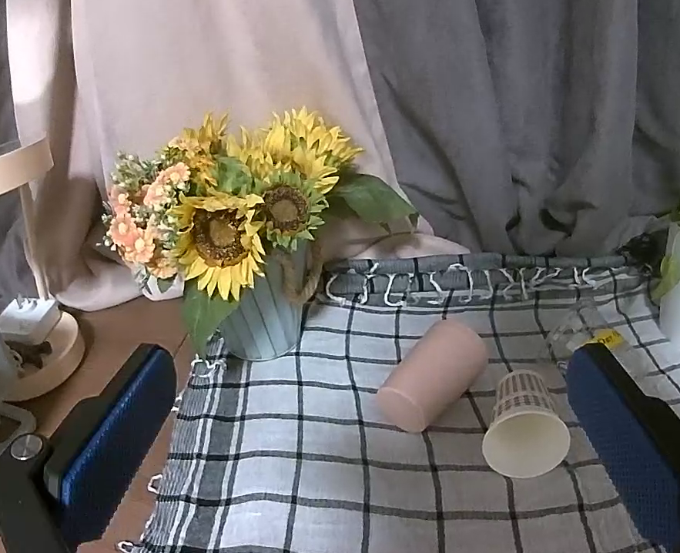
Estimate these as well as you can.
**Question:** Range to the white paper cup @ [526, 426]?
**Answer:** About 357 millimeters

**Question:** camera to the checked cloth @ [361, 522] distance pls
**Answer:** About 357 millimeters

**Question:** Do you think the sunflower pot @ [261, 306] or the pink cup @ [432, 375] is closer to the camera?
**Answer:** The pink cup

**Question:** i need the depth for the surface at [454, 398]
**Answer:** About 451 millimeters

